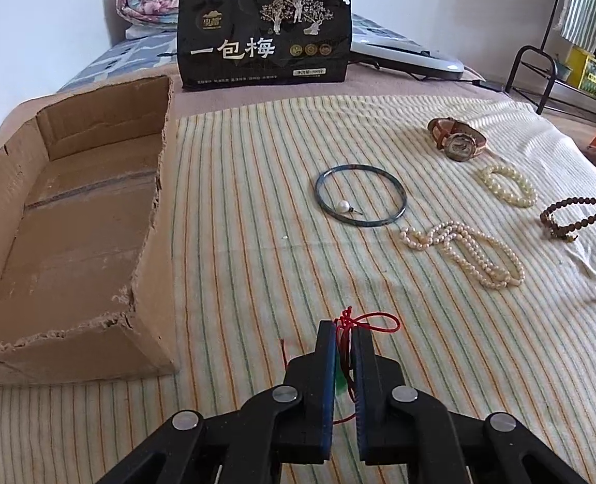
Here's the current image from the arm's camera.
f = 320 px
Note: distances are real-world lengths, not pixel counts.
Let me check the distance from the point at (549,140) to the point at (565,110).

2.097 m

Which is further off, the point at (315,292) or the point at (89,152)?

the point at (89,152)

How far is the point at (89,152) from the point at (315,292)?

0.273 m

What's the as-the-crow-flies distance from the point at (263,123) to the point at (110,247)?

0.194 m

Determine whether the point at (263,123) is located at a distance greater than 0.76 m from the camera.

no

